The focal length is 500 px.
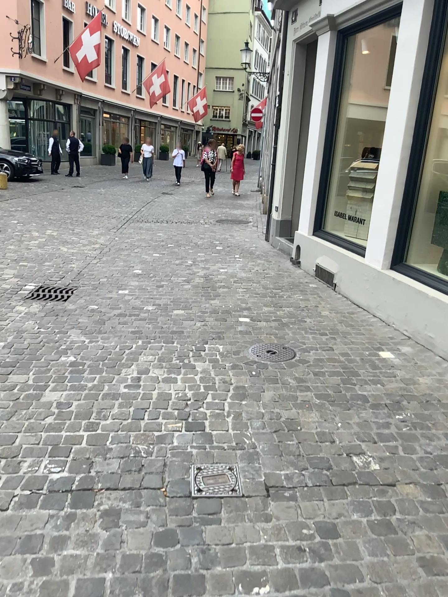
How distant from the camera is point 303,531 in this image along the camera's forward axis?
1820 mm

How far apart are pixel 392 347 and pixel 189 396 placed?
1704mm

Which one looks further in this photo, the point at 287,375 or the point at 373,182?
the point at 373,182

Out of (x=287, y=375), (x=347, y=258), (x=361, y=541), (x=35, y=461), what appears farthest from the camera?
(x=347, y=258)

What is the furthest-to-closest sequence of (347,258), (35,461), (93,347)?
(347,258) > (93,347) > (35,461)

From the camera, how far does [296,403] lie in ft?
9.11

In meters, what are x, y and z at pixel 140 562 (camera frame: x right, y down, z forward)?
(-0.28, 0.91, 1.66)

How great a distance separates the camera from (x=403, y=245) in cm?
433

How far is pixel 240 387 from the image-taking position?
2951mm

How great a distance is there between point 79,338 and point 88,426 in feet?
4.13

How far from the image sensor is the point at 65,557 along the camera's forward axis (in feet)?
5.49

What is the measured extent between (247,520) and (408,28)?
12.1 feet

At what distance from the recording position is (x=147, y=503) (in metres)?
1.94

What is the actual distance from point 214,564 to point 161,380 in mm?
1436

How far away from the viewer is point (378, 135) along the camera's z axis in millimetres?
4348

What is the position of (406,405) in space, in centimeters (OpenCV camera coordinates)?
(103, 64, 279)

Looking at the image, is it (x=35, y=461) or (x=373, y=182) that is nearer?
(x=35, y=461)

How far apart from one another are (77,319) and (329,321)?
2.08 metres

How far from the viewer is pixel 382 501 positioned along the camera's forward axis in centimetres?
199

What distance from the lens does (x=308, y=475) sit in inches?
84.5

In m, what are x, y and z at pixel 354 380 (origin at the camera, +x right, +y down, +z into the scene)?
(0.82, 0.55, 3.11)

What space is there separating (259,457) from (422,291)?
217 centimetres

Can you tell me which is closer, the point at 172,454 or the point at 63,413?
the point at 172,454
